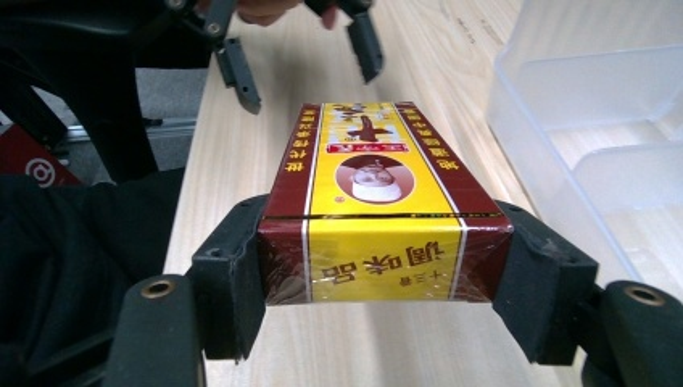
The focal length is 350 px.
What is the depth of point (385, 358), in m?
0.18
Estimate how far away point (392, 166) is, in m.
0.10
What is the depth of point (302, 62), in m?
0.34
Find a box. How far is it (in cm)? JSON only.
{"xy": [385, 228], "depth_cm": 7.7}
